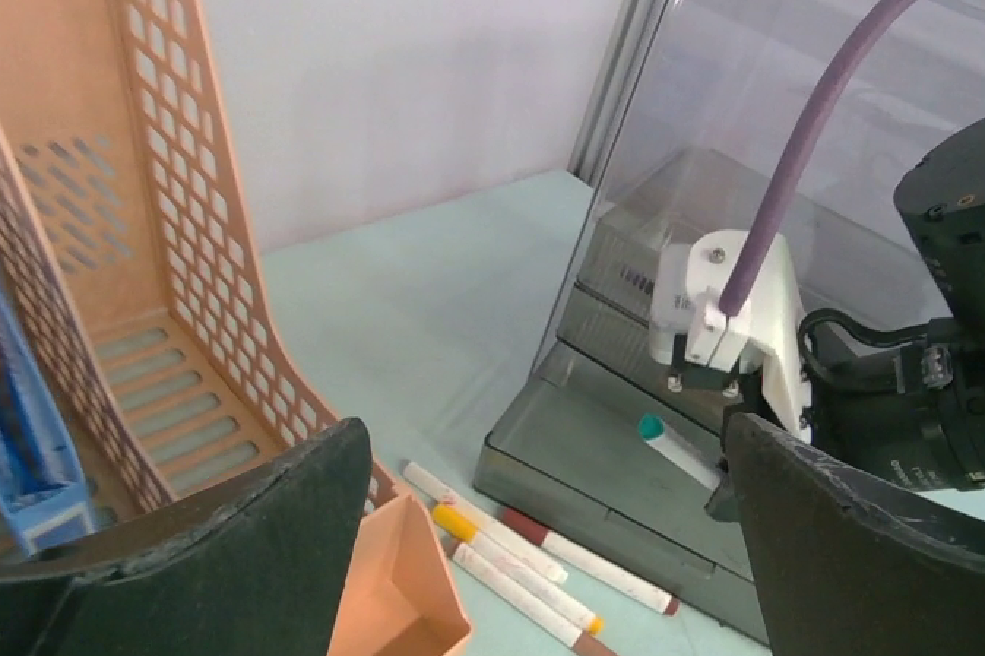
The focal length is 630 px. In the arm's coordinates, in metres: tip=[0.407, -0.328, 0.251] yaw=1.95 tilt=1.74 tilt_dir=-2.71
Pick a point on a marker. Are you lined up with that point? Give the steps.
Marker: pixel (519, 573)
Where the gripper would land, going straight down: below the image
Error right in the image ≈ 0.044 m
Error up in the image ≈ 0.098 m
Image right, in the arm's axes = (cos(yaw), sin(yaw)) = (cos(1.95), sin(1.95)) = (-0.370, 0.929)
Image up, in the arm's axes = (-sin(yaw), cos(yaw)) = (-0.929, -0.370)
Move = error right × image right + error up × image up = 0.044 × (-0.370, 0.929) + 0.098 × (-0.929, -0.370) = (-0.107, 0.005) m
Target = tip + move = (0.407, -0.328) + (-0.107, 0.005) = (0.300, -0.323) m
Length of the move = √((-0.107)² + 0.005²) = 0.107 m
Lined up (within 0.02 m)? 0.107 ≥ 0.02, so no
